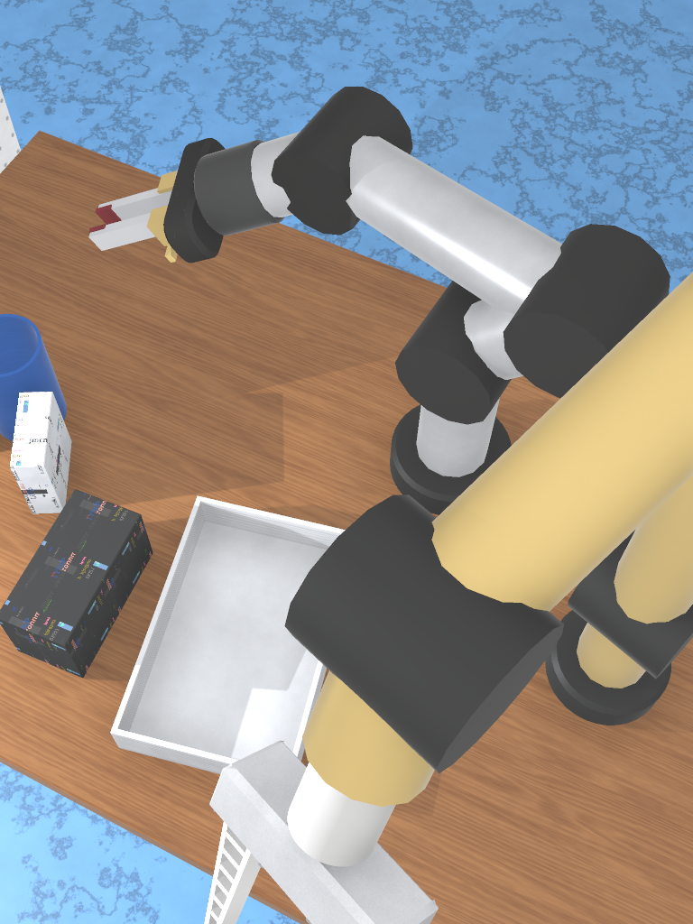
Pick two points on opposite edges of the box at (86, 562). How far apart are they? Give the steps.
Actual size ≈ 14.2 cm
Endpoints: (34, 657), (118, 506)
Apparent size = sqrt((118 - 34)^2 + (657 - 506)^2) = 173 px
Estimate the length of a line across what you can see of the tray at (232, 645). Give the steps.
Actual size ≈ 21.8 cm
Endpoints: (200, 768), (267, 512)
Apparent size = sqrt((267 - 200)^2 + (768 - 512)^2) = 265 px
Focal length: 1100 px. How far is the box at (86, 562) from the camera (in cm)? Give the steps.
Distance = focal length * actual size / apparent size = 1100 * 14.2 / 173 = 90.3 cm
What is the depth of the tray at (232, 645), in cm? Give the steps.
Distance = focal length * actual size / apparent size = 1100 * 21.8 / 265 = 90.5 cm
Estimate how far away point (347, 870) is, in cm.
48.0
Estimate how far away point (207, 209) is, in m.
0.94
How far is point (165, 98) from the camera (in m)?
2.21
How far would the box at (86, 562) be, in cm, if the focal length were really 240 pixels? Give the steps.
Distance = focal length * actual size / apparent size = 240 * 14.2 / 173 = 19.7 cm
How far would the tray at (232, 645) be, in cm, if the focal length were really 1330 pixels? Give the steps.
Distance = focal length * actual size / apparent size = 1330 * 21.8 / 265 = 109.4 cm
